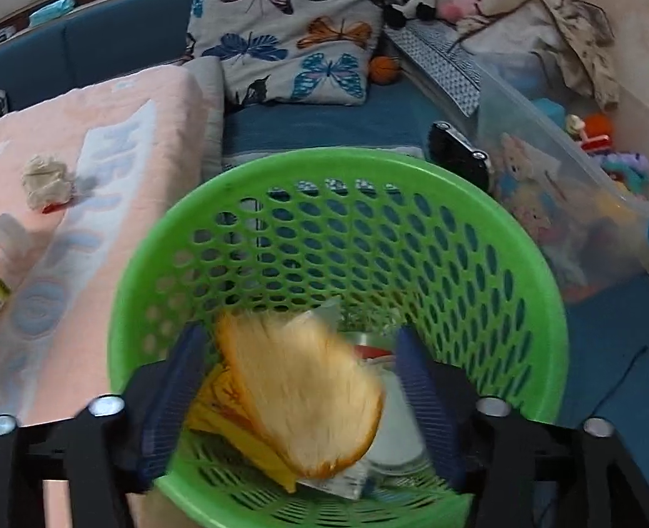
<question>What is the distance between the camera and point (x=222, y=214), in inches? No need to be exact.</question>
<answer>I'd estimate 11 in.</answer>
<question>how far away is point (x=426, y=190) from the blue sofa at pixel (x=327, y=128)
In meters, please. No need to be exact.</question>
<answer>roughly 0.68 m</answer>
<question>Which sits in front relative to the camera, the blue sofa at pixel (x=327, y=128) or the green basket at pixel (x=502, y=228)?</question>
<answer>The green basket, I think.</answer>
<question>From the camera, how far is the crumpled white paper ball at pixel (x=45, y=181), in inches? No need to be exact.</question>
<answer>Roughly 10 in.</answer>
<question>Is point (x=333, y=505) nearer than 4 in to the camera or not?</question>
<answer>no</answer>
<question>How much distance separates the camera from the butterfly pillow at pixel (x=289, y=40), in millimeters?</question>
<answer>Roughly 954 mm.</answer>
